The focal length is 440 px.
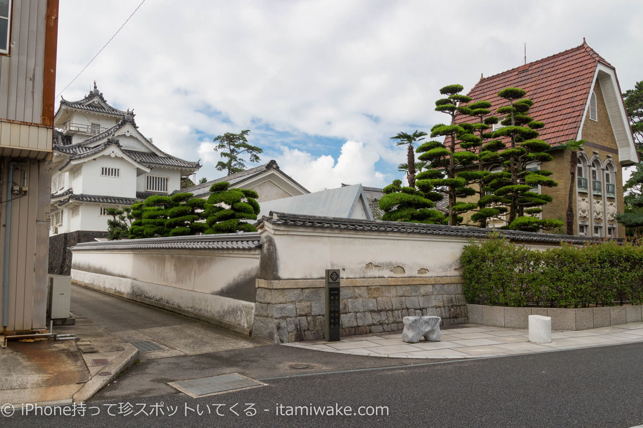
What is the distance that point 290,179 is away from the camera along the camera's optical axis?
89.8ft

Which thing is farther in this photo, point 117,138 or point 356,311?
point 117,138

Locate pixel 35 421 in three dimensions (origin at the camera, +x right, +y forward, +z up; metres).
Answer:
(-2.96, 4.59, -2.15)

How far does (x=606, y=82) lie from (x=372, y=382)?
27.5 m

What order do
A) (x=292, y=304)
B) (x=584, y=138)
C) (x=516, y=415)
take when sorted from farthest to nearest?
1. (x=584, y=138)
2. (x=292, y=304)
3. (x=516, y=415)

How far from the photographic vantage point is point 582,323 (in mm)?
11695

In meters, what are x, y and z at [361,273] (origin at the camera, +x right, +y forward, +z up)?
(0.97, 10.71, -1.44)

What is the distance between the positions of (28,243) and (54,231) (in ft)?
105

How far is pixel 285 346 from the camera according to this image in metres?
8.83

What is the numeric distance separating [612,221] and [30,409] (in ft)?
96.8

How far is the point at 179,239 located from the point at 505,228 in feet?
46.3

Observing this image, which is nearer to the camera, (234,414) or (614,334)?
(234,414)

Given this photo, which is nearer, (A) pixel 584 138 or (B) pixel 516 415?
(B) pixel 516 415

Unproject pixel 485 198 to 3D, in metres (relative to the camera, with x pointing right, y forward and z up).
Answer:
(7.40, 20.03, 0.69)

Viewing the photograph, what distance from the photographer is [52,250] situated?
35.2m

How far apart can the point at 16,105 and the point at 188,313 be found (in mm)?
7032

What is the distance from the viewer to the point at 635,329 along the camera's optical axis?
11.8 meters

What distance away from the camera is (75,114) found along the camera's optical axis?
37469mm

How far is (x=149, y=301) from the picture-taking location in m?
15.6

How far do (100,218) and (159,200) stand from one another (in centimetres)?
1145

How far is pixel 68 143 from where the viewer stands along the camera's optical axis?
37.2 m

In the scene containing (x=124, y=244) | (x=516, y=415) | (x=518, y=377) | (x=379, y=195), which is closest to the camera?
(x=516, y=415)

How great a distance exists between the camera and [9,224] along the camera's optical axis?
26.0ft
